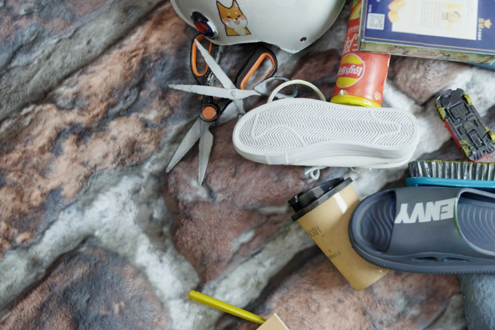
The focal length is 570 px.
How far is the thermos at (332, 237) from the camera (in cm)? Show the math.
Edge pixels: (316, 186), (360, 290)
Physical size across the view ~ 14.5 cm
Size in the image = sqrt((360 - 316)**2 + (290 - 186)**2) = 113 px
Distance = focal length * physical size / size in the image = 570 * 14.5 / 113 = 73.1 cm
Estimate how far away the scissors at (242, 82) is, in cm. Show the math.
Edge pixels: (177, 90), (265, 45)
Physical size across the view ~ 13.5 cm
Size in the image = sqrt((265 - 177)**2 + (90 - 45)**2) = 99 px
Distance = focal length * physical size / size in the image = 570 * 13.5 / 99 = 77.7 cm
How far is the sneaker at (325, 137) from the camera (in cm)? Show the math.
Edge pixels: (233, 130), (419, 136)
Physical size across the view ~ 24.8 cm
Size in the image = sqrt((419 - 233)**2 + (136 - 130)**2) = 186 px
Distance = focal length * physical size / size in the image = 570 * 24.8 / 186 = 76.0 cm
